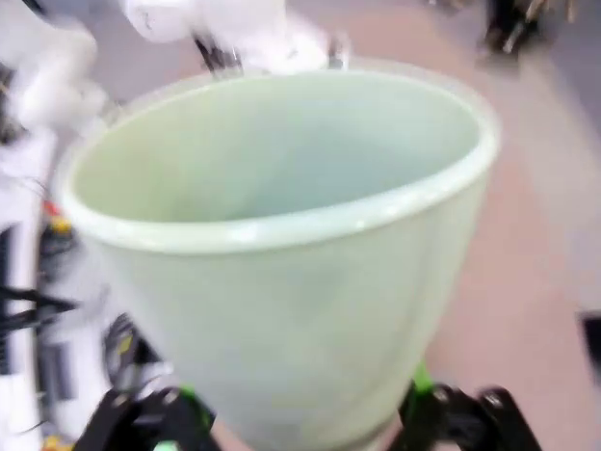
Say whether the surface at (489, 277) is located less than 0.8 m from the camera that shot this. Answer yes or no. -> Yes
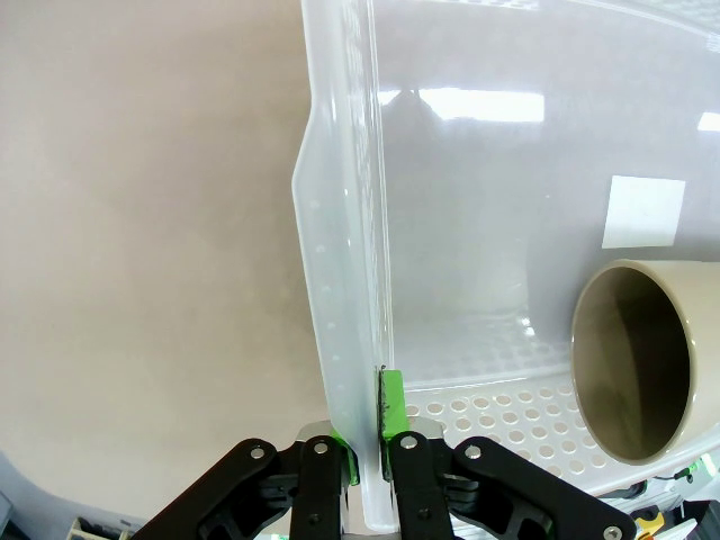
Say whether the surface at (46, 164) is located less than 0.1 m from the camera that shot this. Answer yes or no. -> No
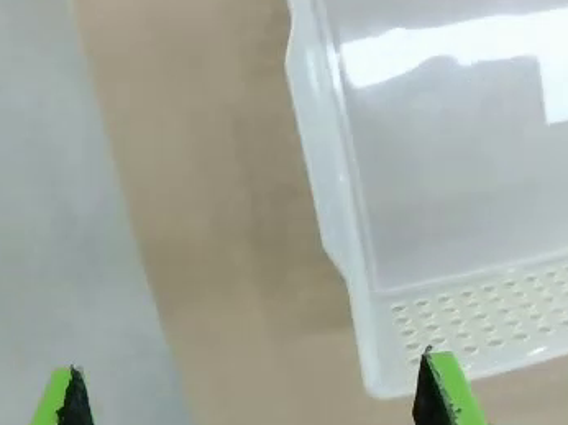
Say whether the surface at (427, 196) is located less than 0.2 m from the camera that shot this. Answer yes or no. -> No
